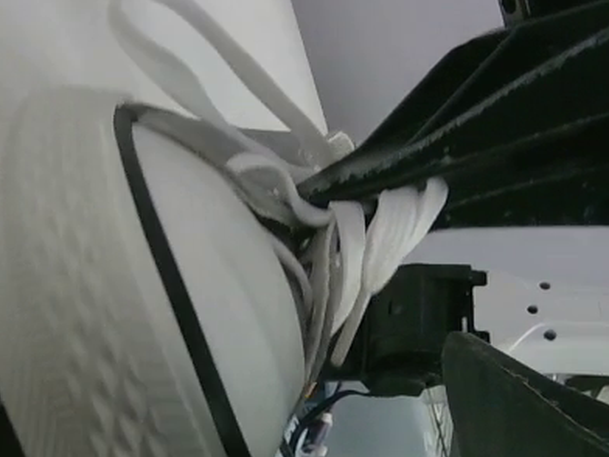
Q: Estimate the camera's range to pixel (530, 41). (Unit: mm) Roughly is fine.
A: Approximately 172 mm.
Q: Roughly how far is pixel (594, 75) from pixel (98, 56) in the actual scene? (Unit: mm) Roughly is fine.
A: approx 261 mm
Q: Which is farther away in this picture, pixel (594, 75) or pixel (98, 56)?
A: Pixel (98, 56) is the more distant one.
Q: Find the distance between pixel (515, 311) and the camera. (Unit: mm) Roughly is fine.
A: Pixel (515, 311) sits about 403 mm away.
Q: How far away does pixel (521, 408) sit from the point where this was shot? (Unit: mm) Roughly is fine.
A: The depth is 101 mm.
